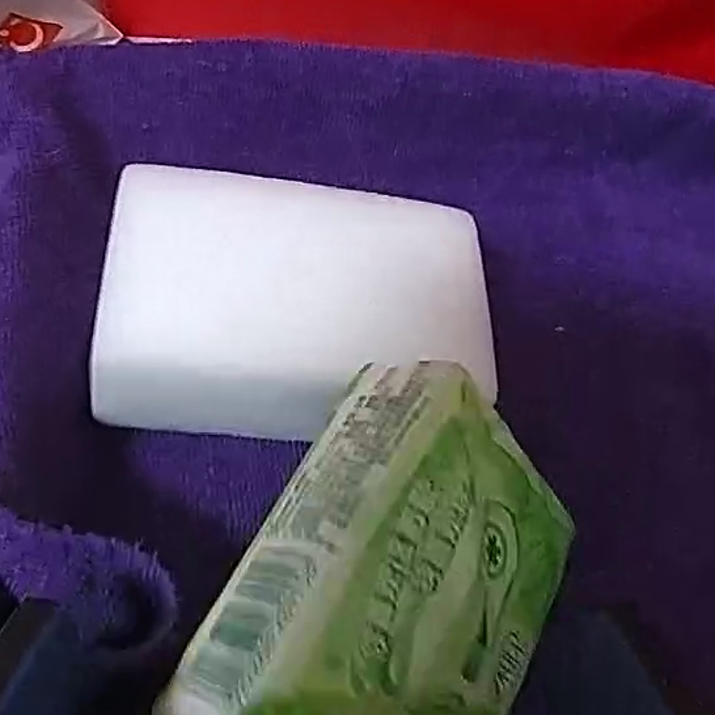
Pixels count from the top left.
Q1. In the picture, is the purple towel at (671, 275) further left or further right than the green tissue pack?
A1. Right.

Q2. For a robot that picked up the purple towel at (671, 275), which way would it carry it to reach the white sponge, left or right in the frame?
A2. Left.

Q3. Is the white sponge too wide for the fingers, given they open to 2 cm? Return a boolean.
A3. True

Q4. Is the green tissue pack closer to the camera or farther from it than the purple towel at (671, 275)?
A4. Closer.

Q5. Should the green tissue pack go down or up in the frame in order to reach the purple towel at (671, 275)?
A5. Up.

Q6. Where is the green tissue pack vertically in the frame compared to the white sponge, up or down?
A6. Down.

